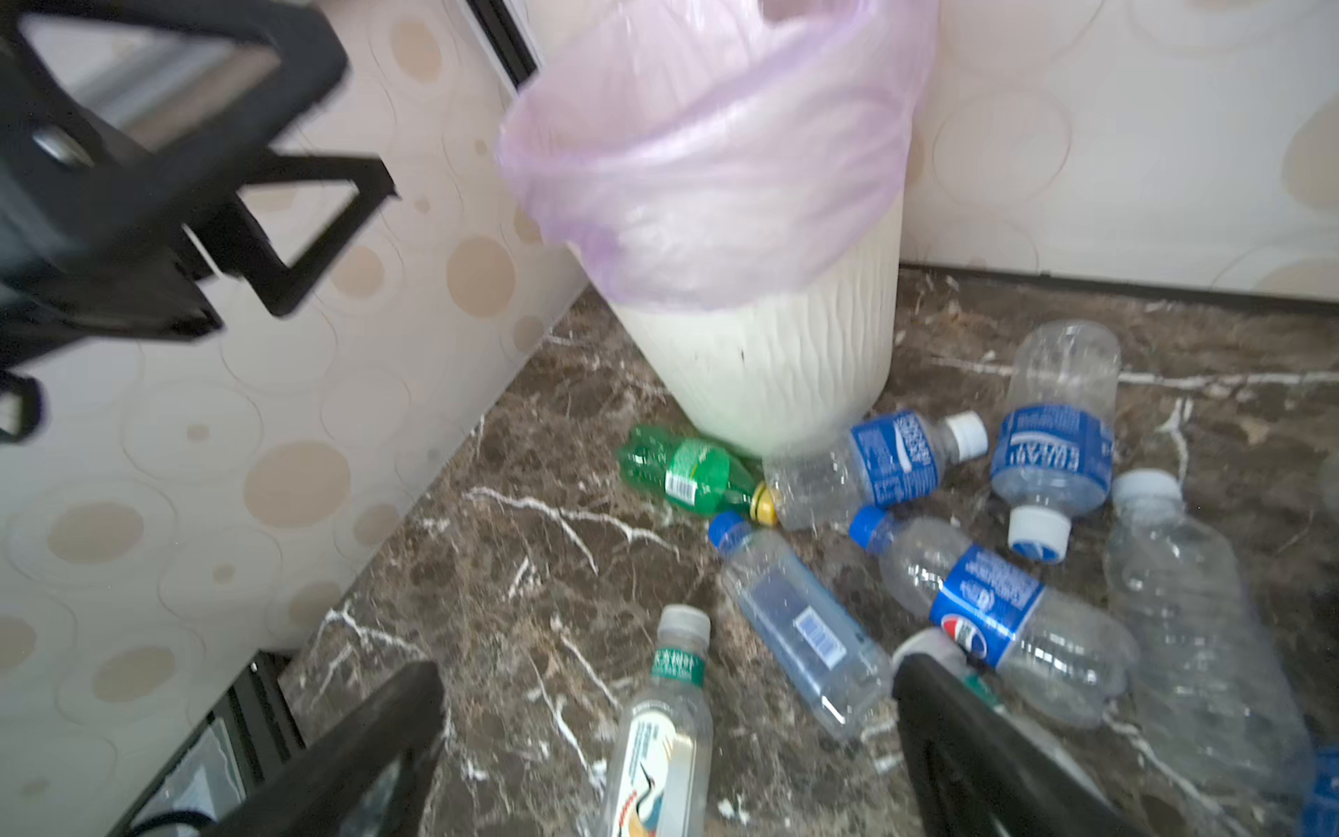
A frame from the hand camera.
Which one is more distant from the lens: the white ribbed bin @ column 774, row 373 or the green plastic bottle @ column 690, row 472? the green plastic bottle
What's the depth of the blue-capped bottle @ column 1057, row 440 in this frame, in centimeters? roughly 30cm
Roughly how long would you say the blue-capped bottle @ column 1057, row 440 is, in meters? roughly 0.17m
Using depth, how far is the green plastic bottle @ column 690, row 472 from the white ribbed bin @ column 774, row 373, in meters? roughly 0.11m
